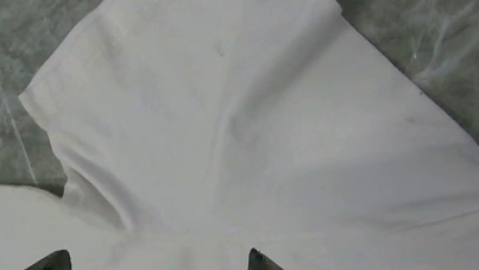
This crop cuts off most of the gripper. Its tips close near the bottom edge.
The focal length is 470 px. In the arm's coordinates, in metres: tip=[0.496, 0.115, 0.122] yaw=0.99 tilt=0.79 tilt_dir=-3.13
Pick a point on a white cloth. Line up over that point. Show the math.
White cloth: pixel (224, 120)
Going straight down, the gripper lands at: (266, 197)
Error right in the picture ≈ -0.021 m
Error up in the picture ≈ 0.038 m
Picture right, in the arm's axes = (cos(yaw), sin(yaw)) = (cos(0.99), sin(0.99)) = (0.549, 0.836)
Picture up, in the arm's axes = (-sin(yaw), cos(yaw)) = (-0.836, 0.549)
Move = error right * picture right + error up * picture up = -0.021 * (0.549, 0.836) + 0.038 * (-0.836, 0.549) = (-0.043, 0.003) m
Goal = tip + move = (0.496, 0.115) + (-0.043, 0.003) = (0.453, 0.118) m
Length of the move = sqrt((-0.043)^2 + 0.003^2) = 0.043 m
Lined up before moving (within 0.02 m)? 0.043 >= 0.02, so no
